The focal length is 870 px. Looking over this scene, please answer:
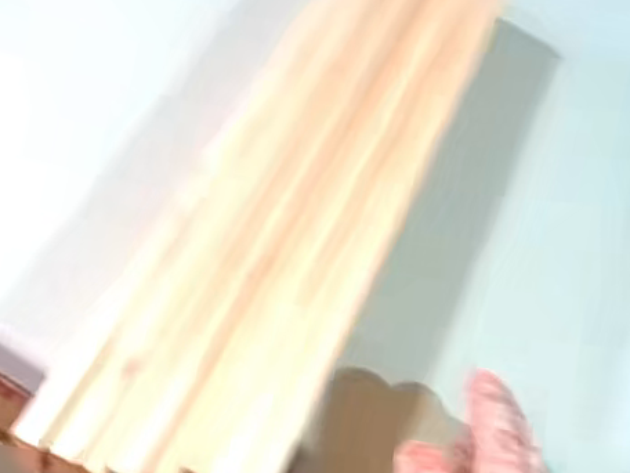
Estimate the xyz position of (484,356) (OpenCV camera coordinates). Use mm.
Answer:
(111, 79, 578)

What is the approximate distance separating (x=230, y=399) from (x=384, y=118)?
226 millimetres

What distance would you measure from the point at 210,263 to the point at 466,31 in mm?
275

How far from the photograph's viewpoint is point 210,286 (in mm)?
493

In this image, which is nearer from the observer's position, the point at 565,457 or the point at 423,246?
the point at 565,457

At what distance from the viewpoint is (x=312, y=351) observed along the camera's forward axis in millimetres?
482

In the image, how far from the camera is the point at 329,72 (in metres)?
0.596

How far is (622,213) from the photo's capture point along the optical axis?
2.179 ft

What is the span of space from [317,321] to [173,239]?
9.6cm

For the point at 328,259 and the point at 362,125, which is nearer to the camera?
the point at 328,259

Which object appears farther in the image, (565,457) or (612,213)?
(612,213)

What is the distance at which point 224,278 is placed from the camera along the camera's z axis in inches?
19.62

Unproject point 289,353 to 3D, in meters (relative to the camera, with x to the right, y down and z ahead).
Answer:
(-0.014, 0.065, 0.480)

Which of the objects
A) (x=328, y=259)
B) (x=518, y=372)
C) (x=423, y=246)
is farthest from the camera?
(x=423, y=246)

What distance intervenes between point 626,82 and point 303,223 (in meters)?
0.397

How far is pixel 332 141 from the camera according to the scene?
0.565 metres

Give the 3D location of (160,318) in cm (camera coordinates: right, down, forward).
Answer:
(-8.6, 4.6, 47.6)

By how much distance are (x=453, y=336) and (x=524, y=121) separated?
8.30 inches

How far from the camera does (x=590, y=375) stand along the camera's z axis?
0.570m

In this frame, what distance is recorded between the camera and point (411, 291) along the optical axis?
626mm

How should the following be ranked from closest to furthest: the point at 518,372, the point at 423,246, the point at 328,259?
the point at 328,259 → the point at 518,372 → the point at 423,246

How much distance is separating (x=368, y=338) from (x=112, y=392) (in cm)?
20.7

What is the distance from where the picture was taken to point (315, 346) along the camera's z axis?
48.4 cm
